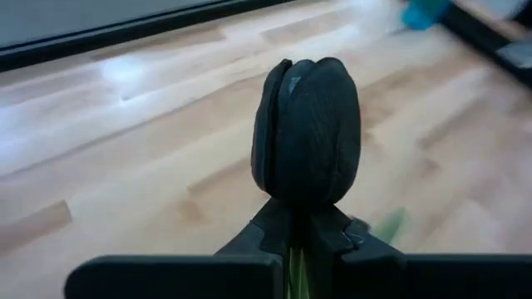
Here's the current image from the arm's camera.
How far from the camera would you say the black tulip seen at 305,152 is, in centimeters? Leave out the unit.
8.8
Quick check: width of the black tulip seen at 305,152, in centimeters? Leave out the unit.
3.7
